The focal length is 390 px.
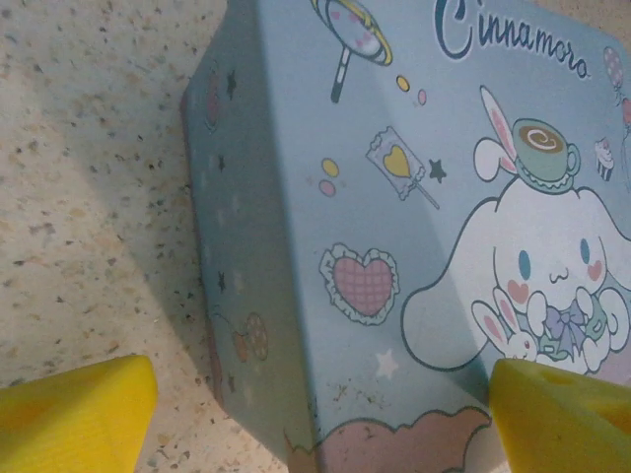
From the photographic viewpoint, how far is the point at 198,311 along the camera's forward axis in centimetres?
13.2

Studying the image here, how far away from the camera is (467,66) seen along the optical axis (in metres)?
0.101

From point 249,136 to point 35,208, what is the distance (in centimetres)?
7.5

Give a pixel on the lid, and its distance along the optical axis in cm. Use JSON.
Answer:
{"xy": [395, 196], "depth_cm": 8.3}

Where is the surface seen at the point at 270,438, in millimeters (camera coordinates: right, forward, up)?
(-10, 87, -46)

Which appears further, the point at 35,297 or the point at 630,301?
the point at 630,301

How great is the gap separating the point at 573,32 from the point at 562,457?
0.140m

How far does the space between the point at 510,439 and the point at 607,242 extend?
3.41 inches

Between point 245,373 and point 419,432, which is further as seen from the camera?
point 245,373

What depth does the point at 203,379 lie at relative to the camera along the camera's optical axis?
13.0 centimetres

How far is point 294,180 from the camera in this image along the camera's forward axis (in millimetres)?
71

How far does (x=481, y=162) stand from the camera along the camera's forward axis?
0.100 m

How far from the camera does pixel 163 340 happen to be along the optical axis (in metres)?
0.125

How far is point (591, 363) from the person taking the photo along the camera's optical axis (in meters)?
0.117

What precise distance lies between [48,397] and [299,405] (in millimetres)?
47

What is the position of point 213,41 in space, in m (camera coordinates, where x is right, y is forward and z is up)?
(-0.027, 0.100, 0.051)

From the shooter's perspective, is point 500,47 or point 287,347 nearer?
point 287,347

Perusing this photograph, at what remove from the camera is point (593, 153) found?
0.437ft
